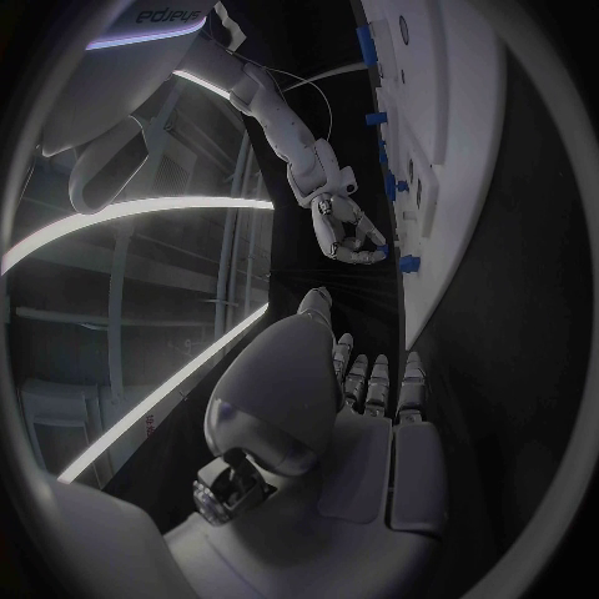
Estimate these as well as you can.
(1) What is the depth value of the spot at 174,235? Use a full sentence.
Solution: Relative to the camera, the spot at 174,235 sits at a depth of 5.1 ft.
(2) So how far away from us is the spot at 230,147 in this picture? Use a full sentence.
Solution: Along the camera's viewing axis, the spot at 230,147 is 7.2 ft out.
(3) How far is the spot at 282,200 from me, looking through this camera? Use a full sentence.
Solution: The depth of the spot at 282,200 is 5.3 ft.
